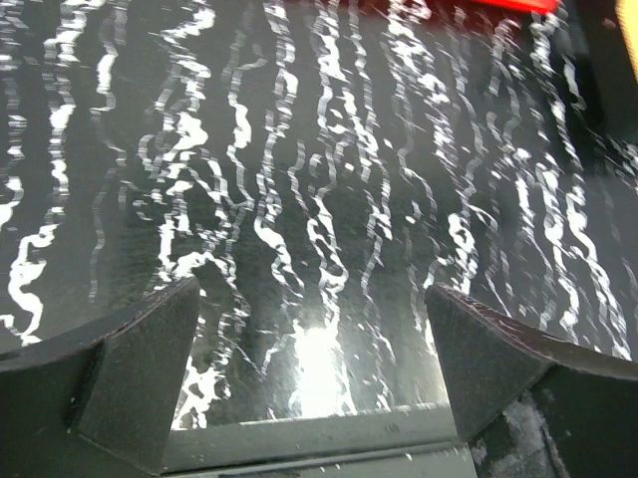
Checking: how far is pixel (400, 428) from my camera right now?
37.9 centimeters.
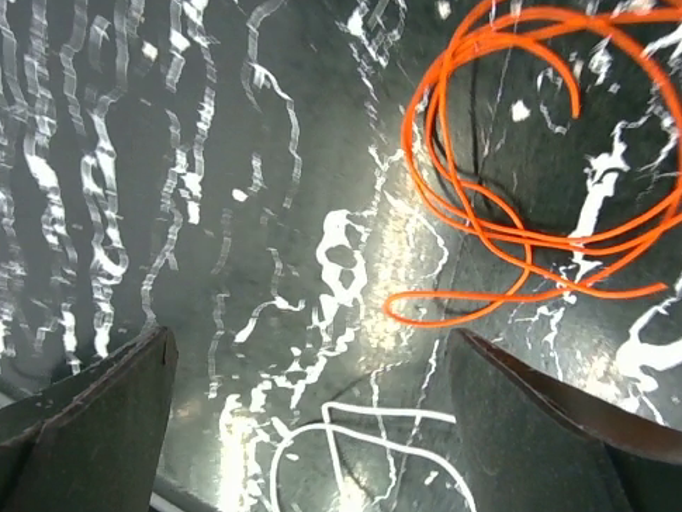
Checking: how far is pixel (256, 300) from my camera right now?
28.2 centimeters.
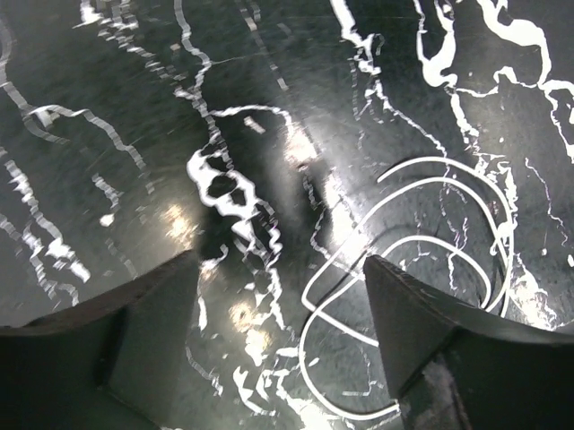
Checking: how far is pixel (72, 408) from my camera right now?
6.3 centimeters.
